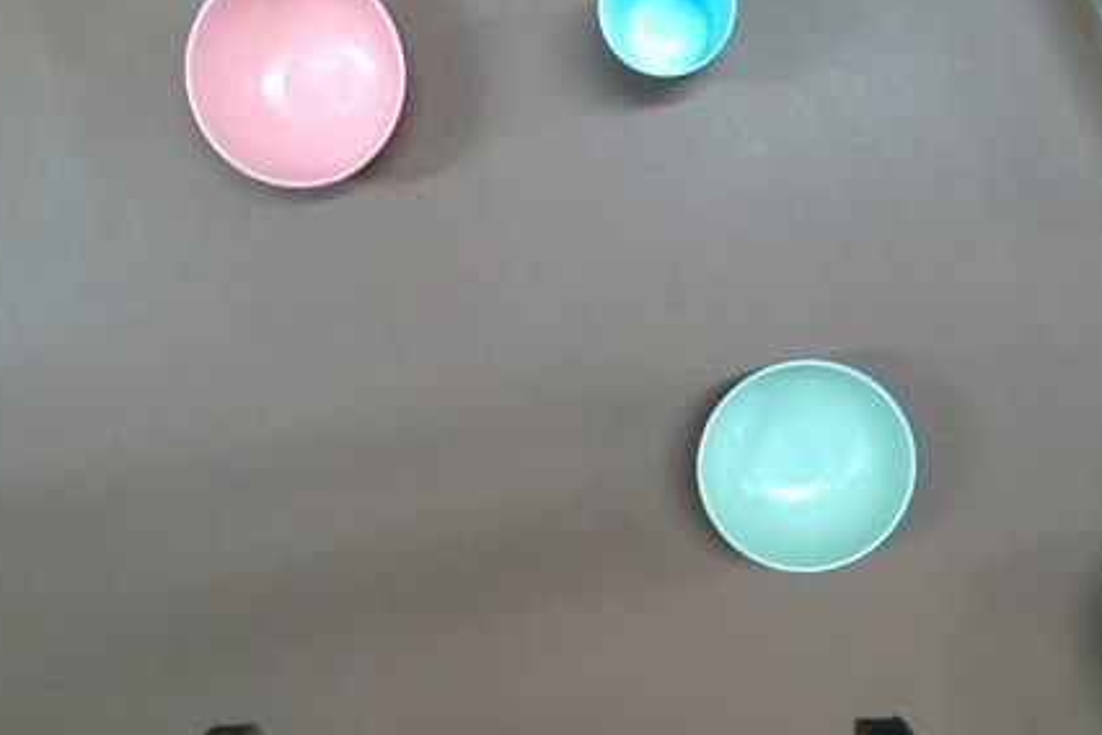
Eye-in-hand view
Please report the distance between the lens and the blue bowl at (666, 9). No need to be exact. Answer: around 62 cm
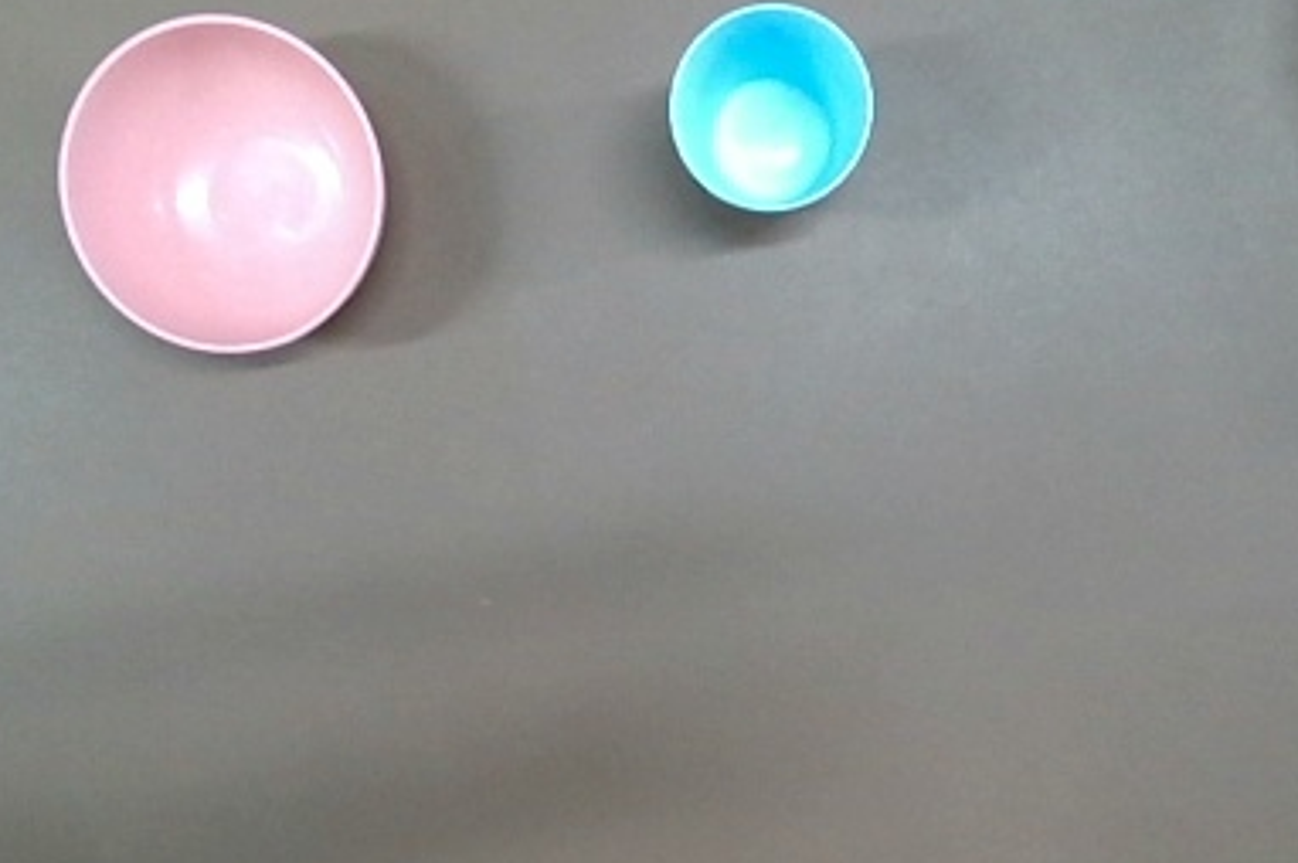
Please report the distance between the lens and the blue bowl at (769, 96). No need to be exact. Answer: around 56 cm
